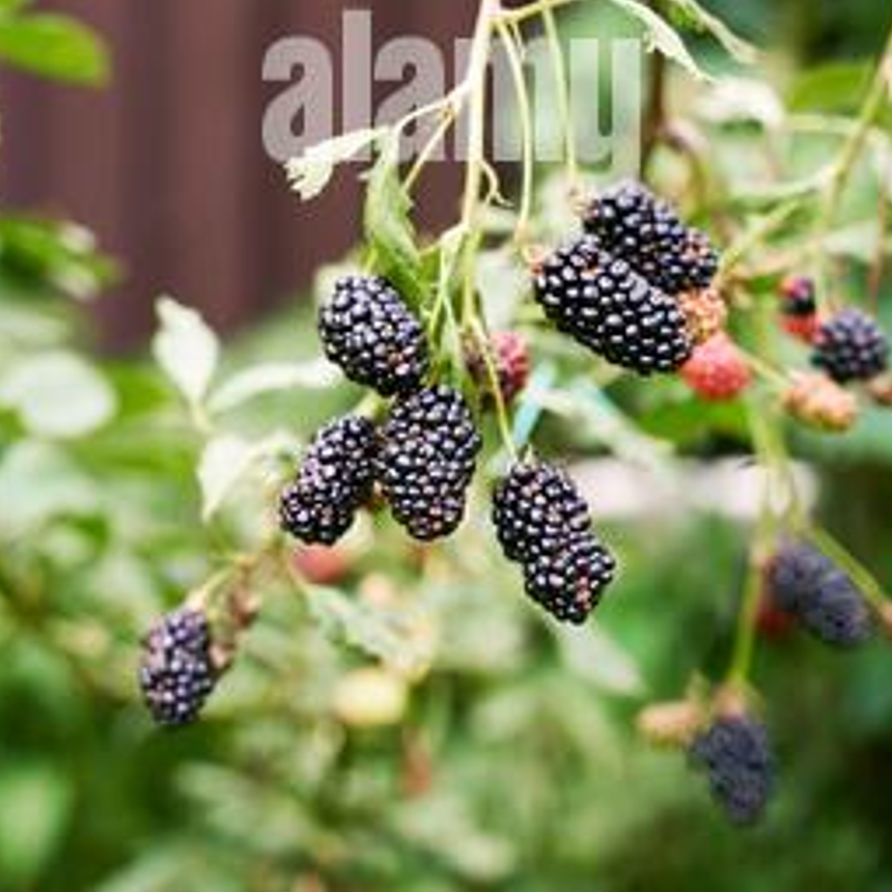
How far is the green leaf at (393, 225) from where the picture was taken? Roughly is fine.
around 72 cm
